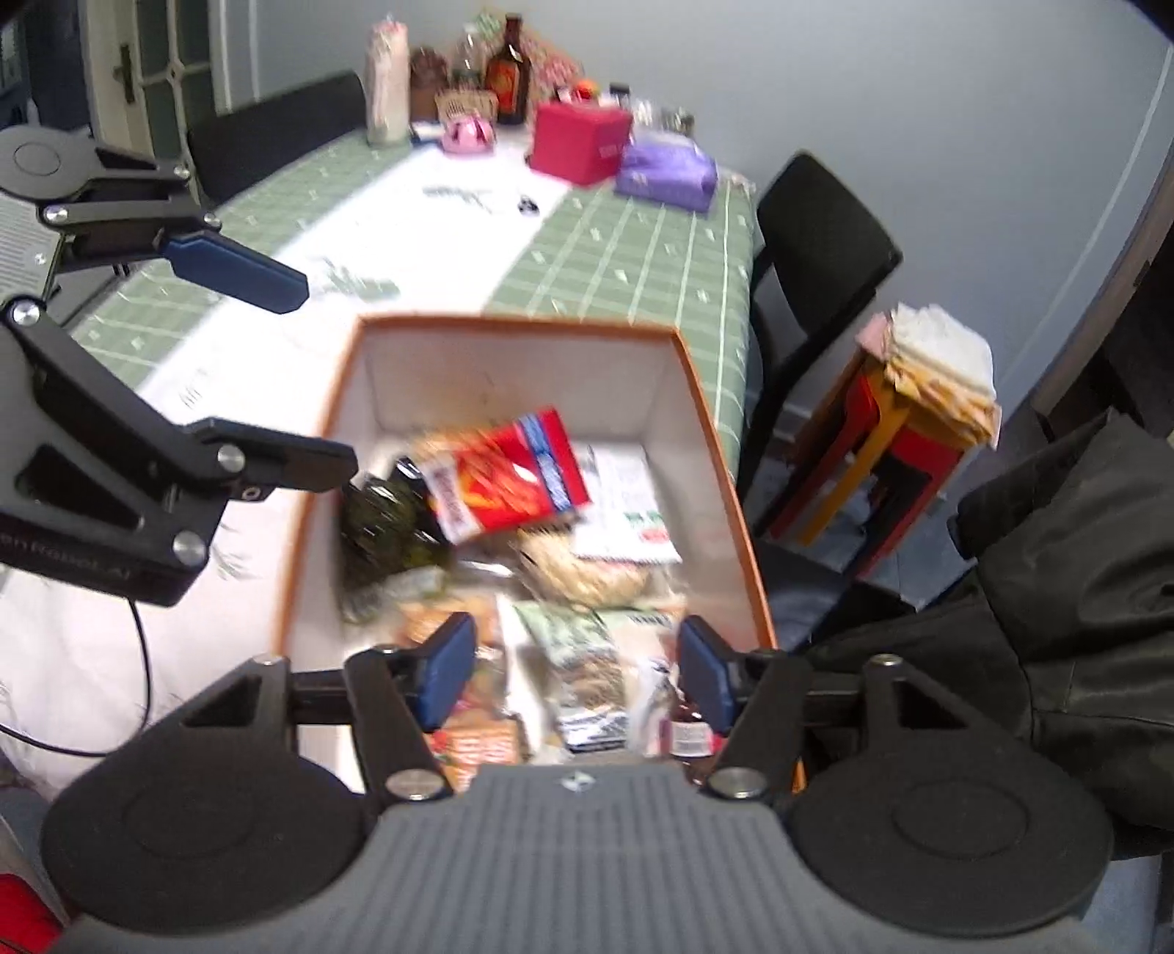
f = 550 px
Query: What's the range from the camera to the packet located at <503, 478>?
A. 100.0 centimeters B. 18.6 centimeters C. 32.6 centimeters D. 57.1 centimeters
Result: C. 32.6 centimeters
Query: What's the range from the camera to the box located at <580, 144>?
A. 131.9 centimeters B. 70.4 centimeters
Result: B. 70.4 centimeters
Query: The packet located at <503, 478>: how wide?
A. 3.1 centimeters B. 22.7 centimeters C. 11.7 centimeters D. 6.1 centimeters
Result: D. 6.1 centimeters
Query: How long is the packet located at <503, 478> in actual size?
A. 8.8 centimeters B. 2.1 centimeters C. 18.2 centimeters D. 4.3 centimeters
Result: A. 8.8 centimeters
